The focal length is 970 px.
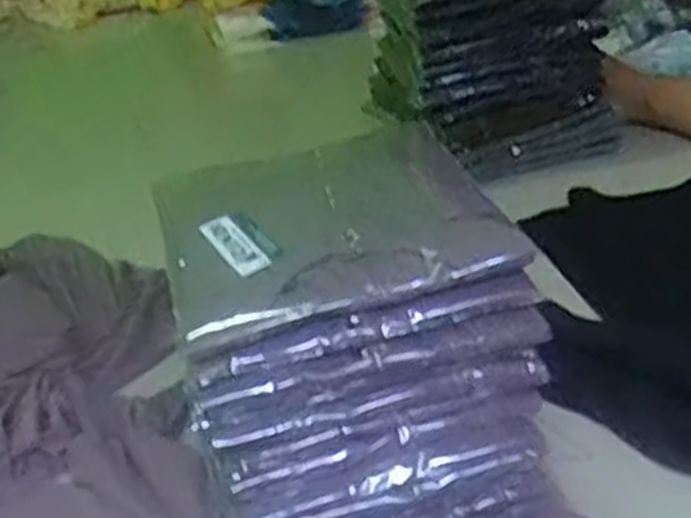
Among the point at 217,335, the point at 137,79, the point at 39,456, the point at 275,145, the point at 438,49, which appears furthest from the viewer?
the point at 137,79

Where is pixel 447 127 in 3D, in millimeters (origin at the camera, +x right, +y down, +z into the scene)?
(142, -184, 1349)

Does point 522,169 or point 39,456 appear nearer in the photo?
point 39,456

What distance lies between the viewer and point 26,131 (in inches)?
71.82

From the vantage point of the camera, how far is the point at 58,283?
3.776 ft

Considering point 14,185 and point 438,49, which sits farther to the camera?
point 14,185

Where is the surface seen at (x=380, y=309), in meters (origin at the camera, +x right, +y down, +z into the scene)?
(0.025, 0.036, 0.704)

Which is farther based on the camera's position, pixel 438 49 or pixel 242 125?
pixel 242 125

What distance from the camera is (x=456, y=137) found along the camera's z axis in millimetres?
1352

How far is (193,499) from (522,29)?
78.9 centimetres

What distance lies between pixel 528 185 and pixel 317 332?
726 millimetres

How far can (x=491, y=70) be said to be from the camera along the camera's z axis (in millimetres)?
1321

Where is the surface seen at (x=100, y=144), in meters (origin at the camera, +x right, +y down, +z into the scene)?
(-0.434, -0.203, 1.700)

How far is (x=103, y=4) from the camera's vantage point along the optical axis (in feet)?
8.205

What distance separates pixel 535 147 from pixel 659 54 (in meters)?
0.552

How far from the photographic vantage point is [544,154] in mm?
1360

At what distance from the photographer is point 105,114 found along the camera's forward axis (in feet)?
6.045

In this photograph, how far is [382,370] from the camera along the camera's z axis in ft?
2.350

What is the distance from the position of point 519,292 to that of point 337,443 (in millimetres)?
182

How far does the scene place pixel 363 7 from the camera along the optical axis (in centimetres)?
205.4

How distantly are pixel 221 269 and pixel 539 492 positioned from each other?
0.328 m

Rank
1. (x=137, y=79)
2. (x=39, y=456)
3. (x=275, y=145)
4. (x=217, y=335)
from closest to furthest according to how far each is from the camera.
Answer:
1. (x=217, y=335)
2. (x=39, y=456)
3. (x=275, y=145)
4. (x=137, y=79)

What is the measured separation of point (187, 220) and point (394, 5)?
66.3 centimetres
